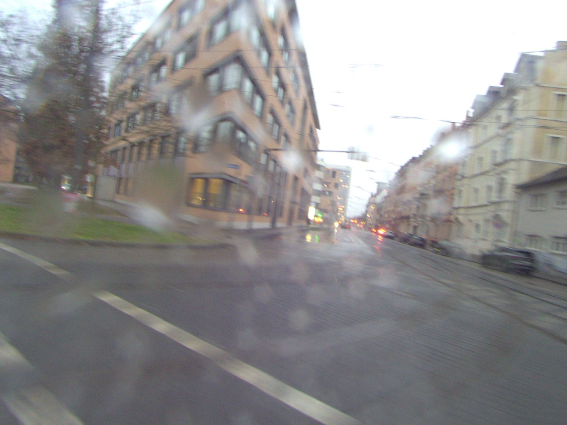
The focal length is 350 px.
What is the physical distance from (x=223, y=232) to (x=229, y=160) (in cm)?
430

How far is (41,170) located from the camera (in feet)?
71.0

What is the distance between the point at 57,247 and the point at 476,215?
39264 mm

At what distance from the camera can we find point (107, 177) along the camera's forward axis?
1748 inches

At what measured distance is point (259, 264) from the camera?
33.9ft

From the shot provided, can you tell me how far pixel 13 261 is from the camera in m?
6.75

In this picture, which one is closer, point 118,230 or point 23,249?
point 23,249

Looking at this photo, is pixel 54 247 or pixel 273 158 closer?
pixel 54 247

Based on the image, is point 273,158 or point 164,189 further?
point 273,158

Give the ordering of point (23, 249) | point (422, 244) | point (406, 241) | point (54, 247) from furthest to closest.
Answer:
1. point (406, 241)
2. point (422, 244)
3. point (54, 247)
4. point (23, 249)

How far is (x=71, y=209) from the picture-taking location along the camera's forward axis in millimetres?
16948

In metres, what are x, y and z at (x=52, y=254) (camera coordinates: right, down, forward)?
(-5.09, 0.89, 8.04)

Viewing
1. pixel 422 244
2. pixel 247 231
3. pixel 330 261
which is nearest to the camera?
pixel 330 261

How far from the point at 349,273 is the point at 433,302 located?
11.2ft

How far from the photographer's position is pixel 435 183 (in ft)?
187

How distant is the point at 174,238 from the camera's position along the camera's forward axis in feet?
45.6

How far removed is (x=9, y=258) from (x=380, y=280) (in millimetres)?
8831

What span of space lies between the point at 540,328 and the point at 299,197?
5080 cm

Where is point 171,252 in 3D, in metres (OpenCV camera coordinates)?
(-3.40, 1.18, 10.86)

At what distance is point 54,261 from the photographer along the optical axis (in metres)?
7.15

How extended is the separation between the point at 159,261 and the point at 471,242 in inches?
1502

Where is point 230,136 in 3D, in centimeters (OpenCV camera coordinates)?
(-325, -450, 2199)

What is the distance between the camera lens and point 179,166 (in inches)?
1078
